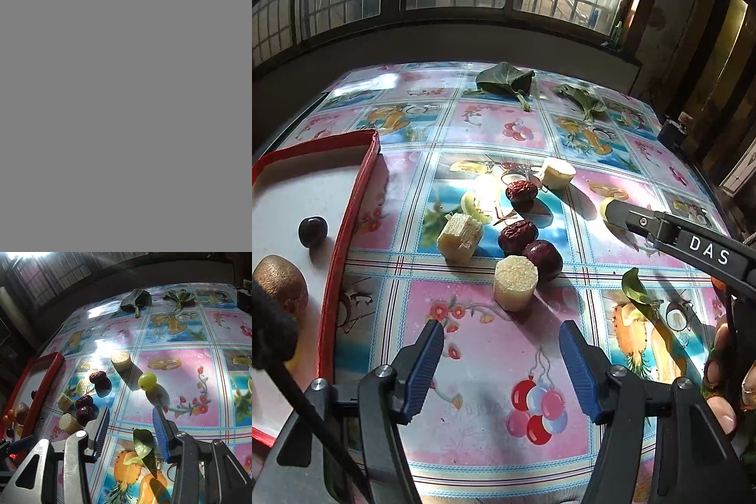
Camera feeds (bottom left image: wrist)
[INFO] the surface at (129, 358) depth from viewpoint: 20.2 cm
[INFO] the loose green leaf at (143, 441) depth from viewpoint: 13.5 cm
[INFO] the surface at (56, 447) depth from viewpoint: 6.7 cm
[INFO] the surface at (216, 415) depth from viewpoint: 12.0 cm
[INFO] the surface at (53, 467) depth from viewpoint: 5.4 cm
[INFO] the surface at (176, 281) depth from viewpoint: 86.0 cm
